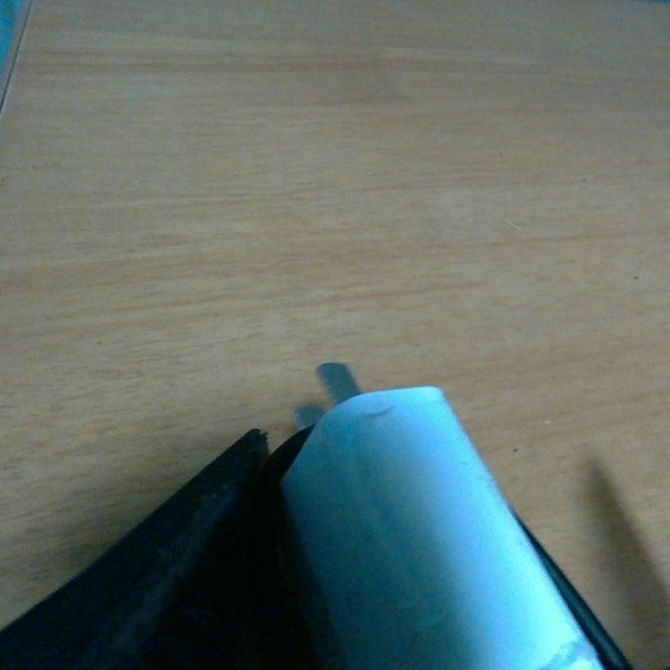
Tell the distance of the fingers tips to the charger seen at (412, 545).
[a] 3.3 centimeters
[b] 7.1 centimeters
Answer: a
